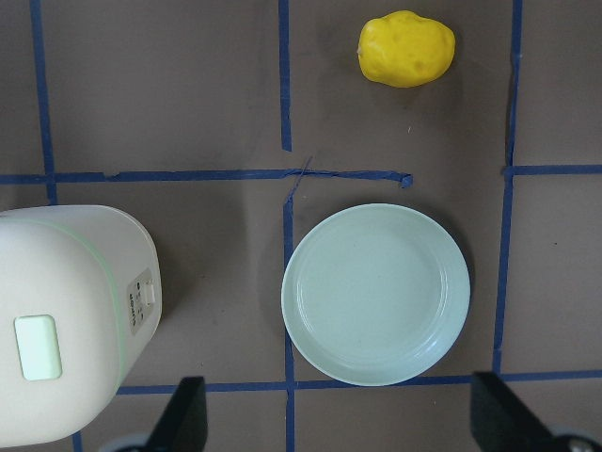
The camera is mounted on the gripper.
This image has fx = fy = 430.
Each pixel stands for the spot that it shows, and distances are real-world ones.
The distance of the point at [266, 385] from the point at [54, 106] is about 14.6 in.
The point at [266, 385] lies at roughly 19.5 in from the camera.
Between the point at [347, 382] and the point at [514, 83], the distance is 14.6 in.
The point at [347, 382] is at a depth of 19.6 in.
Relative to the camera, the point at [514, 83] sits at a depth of 17.8 in.
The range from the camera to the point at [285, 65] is 17.3 in.
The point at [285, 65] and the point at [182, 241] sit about 8.4 in from each other.
